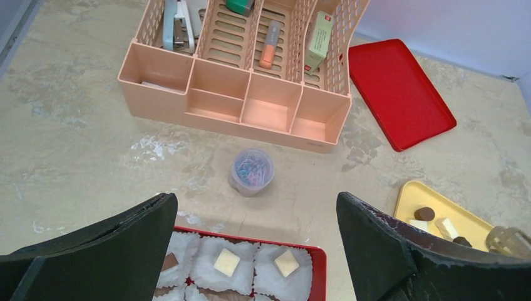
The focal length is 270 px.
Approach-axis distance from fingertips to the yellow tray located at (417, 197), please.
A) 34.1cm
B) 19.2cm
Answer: B
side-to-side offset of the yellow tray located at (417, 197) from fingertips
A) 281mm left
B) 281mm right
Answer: B
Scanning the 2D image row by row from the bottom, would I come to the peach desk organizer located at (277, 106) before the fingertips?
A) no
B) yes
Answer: A
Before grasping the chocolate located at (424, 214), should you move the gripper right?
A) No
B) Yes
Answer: B
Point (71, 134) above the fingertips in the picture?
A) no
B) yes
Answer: B
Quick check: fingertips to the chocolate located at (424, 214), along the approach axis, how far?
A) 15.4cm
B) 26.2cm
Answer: A
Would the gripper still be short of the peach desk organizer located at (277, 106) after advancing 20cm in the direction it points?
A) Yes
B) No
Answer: A
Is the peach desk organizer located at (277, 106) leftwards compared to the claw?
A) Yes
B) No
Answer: B
